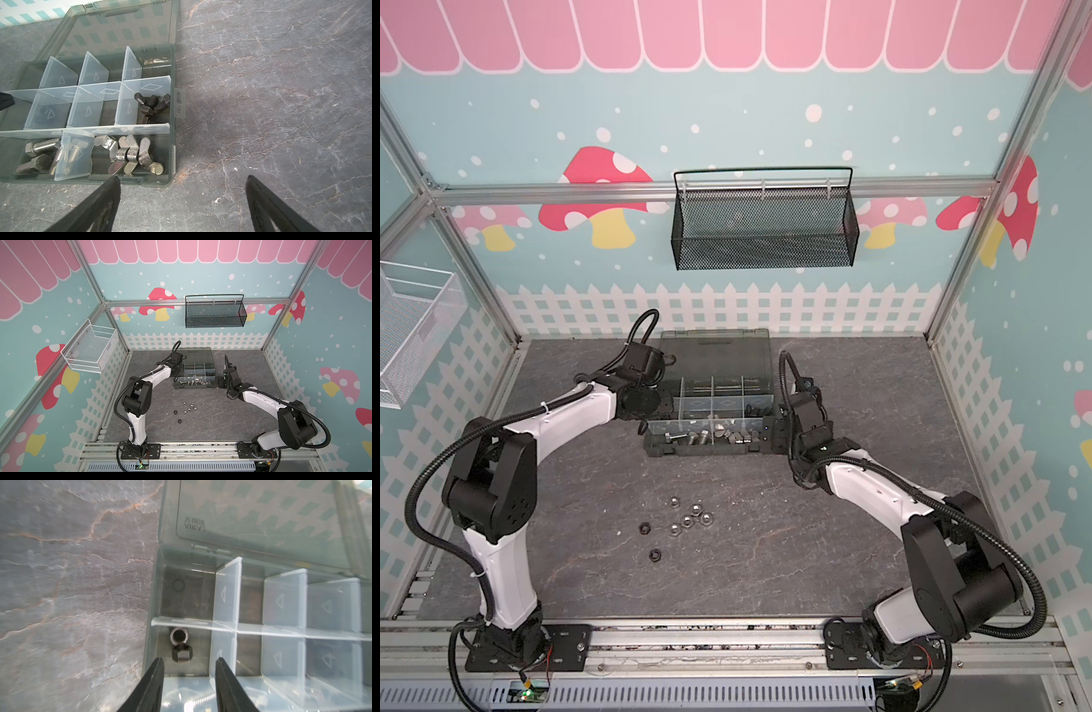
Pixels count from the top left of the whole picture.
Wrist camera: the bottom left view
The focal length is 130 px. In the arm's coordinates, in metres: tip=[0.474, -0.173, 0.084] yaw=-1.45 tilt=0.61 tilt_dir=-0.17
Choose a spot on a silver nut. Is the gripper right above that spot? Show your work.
Silver nut: pixel (179, 636)
Where the gripper would land: (178, 646)
Error right in the picture ≈ 0.003 m
Error up in the picture ≈ 0.009 m
Picture right, in the arm's axes = (cos(yaw), sin(yaw)) = (cos(-1.45), sin(-1.45)) = (0.121, -0.993)
Picture up, in the arm's axes = (-sin(yaw), cos(yaw)) = (0.993, 0.121)
Move = error right * picture right + error up * picture up = 0.003 * (0.121, -0.993) + 0.009 * (0.993, 0.121) = (0.009, -0.002) m
Goal = tip + move = (0.474, -0.173) + (0.009, -0.002) = (0.483, -0.175) m
Length of the move = sqrt(0.009^2 + (-0.002)^2) = 0.009 m
Lined up (within 0.02 m)? 0.009 < 0.02, so yes
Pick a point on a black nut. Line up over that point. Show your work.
Black nut: pixel (182, 654)
Where the gripper would land: (178, 646)
Error right in the picture ≈ 0.004 m
Error up in the picture ≈ -0.006 m
Picture right, in the arm's axes = (cos(yaw), sin(yaw)) = (cos(-1.45), sin(-1.45)) = (0.121, -0.993)
Picture up, in the arm's axes = (-sin(yaw), cos(yaw)) = (0.993, 0.121)
Move = error right * picture right + error up * picture up = 0.004 * (0.121, -0.993) + (-0.006) * (0.993, 0.121) = (-0.005, -0.005) m
Goal = tip + move = (0.474, -0.173) + (-0.005, -0.005) = (0.469, -0.178) m
Length of the move = sqrt((-0.005)^2 + (-0.005)^2) = 0.007 m
Lined up before the move (within 0.02 m)? 0.007 < 0.02, so yes
